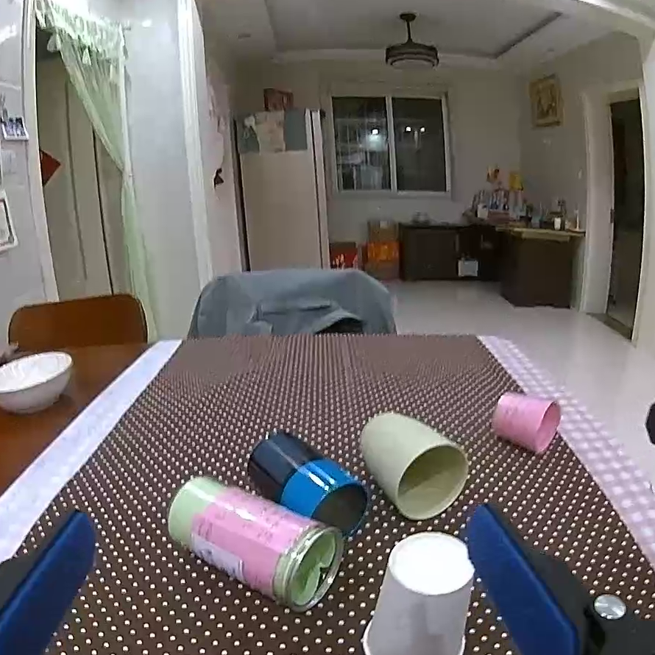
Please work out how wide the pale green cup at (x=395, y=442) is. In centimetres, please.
7.2 cm.
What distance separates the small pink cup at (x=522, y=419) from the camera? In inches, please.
18.3 in.
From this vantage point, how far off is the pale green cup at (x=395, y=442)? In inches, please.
16.0 in.
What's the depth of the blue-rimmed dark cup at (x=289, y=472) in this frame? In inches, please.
15.3 in.
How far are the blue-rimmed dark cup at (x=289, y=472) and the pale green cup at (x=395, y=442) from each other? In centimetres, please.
10.2 cm.
